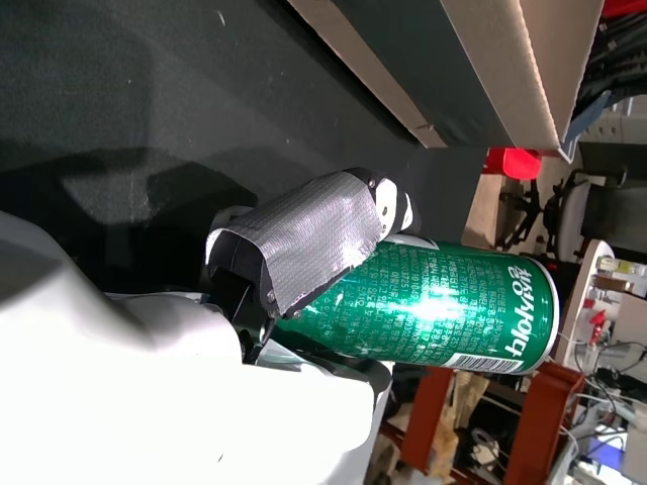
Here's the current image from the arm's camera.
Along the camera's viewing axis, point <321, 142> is 222 mm out.
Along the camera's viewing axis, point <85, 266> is 141 mm out.
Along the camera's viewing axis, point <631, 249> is 2308 mm out.
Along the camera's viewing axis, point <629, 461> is 1143 mm out.
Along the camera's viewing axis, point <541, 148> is 248 mm out.
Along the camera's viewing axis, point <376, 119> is 257 mm out.
